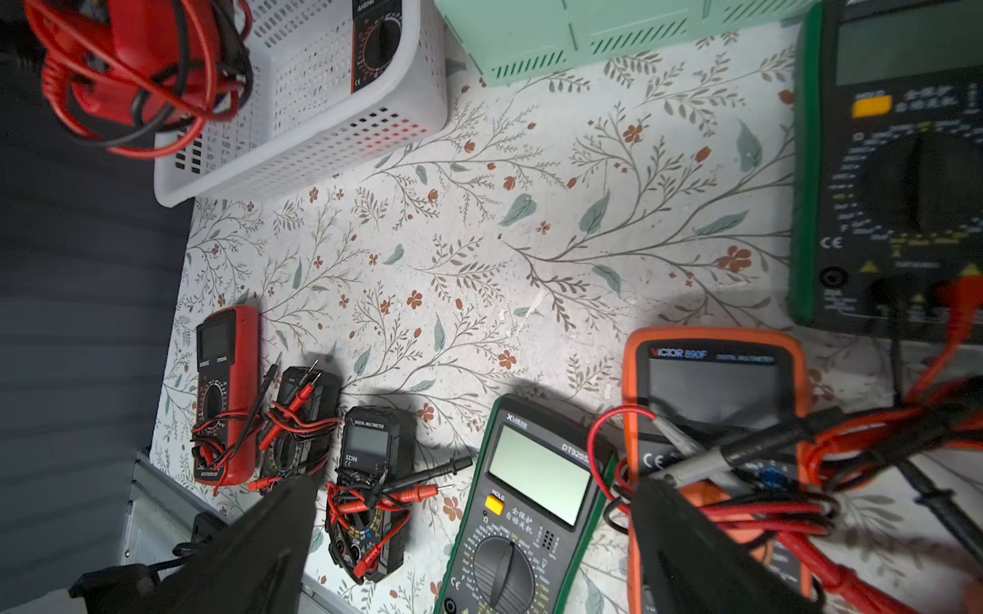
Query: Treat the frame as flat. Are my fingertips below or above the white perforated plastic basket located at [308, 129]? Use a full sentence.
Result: In the frame, the fingertips are below the white perforated plastic basket located at [308, 129].
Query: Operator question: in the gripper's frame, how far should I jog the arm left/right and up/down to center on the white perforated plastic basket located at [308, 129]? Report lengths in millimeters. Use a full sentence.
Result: The in-plane displacement from the gripper axis to the white perforated plastic basket located at [308, 129] amounts to 133 mm left and 80 mm up.
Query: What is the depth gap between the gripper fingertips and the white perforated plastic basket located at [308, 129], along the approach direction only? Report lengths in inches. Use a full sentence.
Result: The forward offset of the white perforated plastic basket located at [308, 129] from the gripper's fingertips along the gripper's axis is 9.1 in.
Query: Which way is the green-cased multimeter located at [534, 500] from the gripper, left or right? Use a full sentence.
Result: To center on the green-cased multimeter located at [534, 500], the arm must translate right.
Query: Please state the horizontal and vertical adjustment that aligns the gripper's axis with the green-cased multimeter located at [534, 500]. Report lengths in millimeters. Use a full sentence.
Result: The sideways and vertical offset from the gripper's axis to the green-cased multimeter located at [534, 500] is 38 mm right and 131 mm down.
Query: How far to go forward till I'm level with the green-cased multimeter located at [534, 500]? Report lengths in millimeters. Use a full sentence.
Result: The approach-axis offset between the TCP and the green-cased multimeter located at [534, 500] is 92 mm.
